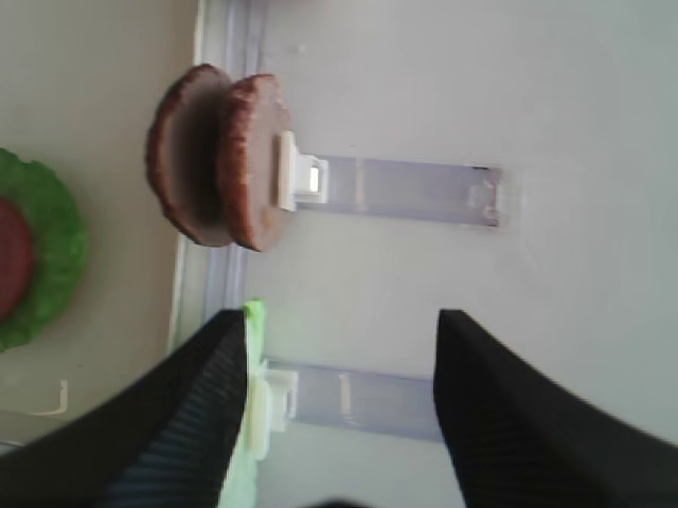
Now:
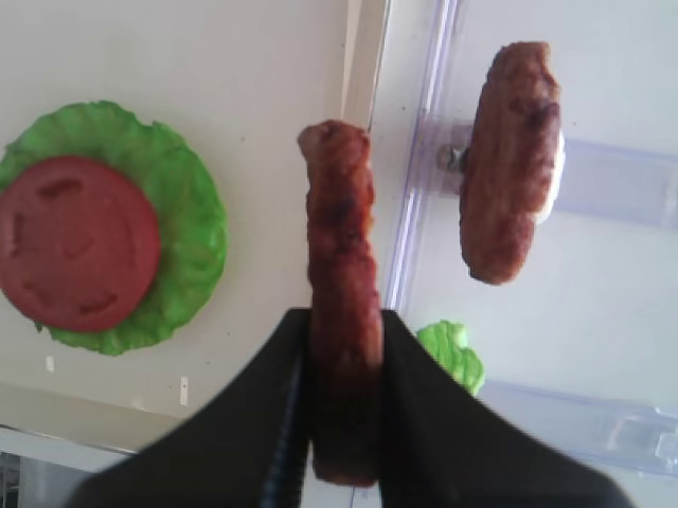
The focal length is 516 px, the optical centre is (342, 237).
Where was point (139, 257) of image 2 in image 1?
[13, 264]
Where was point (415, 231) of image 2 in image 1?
hidden
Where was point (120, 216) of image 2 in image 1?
[1, 233]
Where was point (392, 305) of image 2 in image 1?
[228, 300]
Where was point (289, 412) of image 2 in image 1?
on the gripper
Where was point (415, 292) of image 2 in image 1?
[247, 288]
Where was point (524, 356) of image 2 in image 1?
[338, 336]
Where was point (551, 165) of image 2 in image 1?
[243, 140]
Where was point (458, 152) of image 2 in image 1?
hidden
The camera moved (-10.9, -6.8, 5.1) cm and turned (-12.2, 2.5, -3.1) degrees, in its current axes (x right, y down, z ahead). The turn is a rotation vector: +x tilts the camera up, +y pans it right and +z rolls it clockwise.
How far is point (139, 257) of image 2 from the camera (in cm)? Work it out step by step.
Match in image 1: (13, 264)
Lens distortion: small
With the camera's turn undone = (13, 264) rotated by (12.2, -2.5, 3.1) degrees = (-23, 133)
Parallax in x = -23 − 139 = -162 px
Pixels from centre = -23 − 342 = -365 px
Depth = (focal length × move right − pixels from centre × move ahead) / parallax = (516 × (-10.9) − (-365) × 5.1) / (-162) = (-5624.4 − (-1861.5)) / (-162) = -3762.9 / (-162) = 23.2 cm
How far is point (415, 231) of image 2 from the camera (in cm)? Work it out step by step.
Match in image 1: hidden, so can't triangulate
Depth by eye ≈ 25.6 cm
